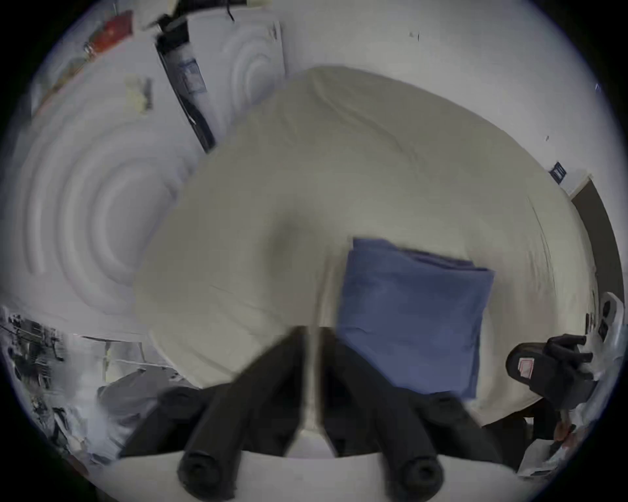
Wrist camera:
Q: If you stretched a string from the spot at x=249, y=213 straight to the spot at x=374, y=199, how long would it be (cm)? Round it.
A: around 19 centimeters
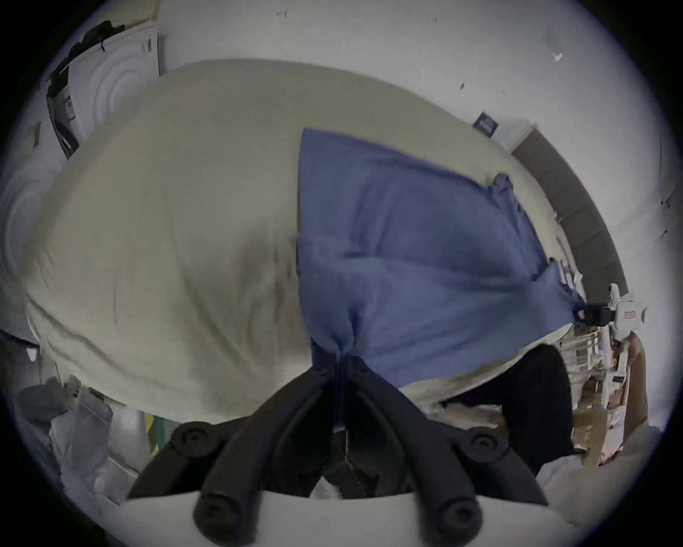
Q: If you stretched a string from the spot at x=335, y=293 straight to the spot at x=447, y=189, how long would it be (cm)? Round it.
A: around 28 centimeters
